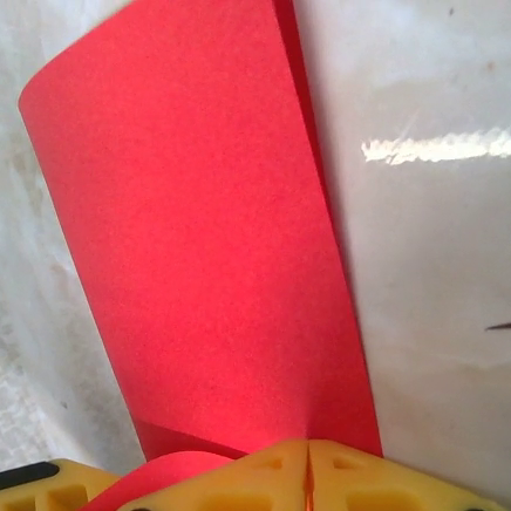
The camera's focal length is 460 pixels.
Prompt: What's the depth to the red paper sheet @ (192, 236)? No need to be exact.
Response: Approximately 9 centimetres

Prompt: Which horizontal and vertical shift centers the end effector on the red paper sheet @ (192, 236)? No need to be exact.
Response: 2 centimetres to the left / 4 centimetres up

